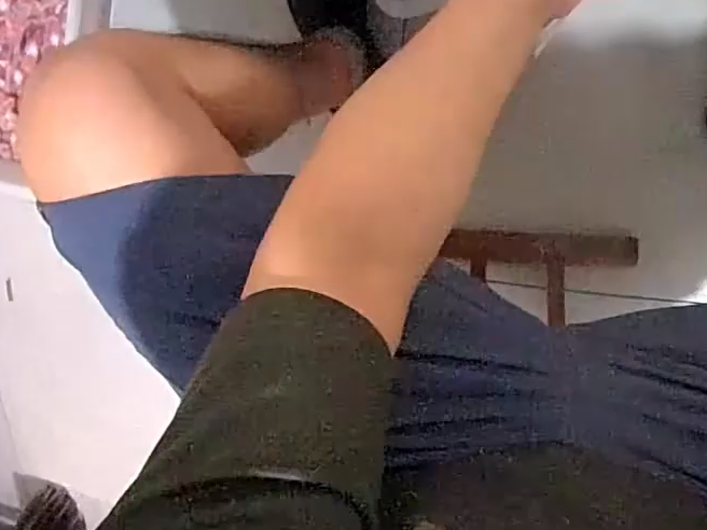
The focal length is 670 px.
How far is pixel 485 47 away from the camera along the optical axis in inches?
13.96

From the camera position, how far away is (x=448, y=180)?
1.193ft

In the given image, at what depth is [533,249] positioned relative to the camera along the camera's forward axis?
793mm

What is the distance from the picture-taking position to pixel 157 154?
37.6 centimetres

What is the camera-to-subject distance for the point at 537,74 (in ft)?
2.457

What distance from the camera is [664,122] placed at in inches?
28.33

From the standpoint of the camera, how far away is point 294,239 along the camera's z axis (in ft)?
1.036

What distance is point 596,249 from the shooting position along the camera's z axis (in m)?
0.780
